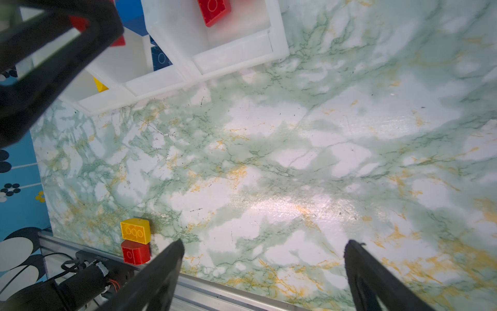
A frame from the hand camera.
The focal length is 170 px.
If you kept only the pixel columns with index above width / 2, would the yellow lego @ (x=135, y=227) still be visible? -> No.
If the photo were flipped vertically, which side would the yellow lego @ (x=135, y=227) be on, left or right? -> Left.
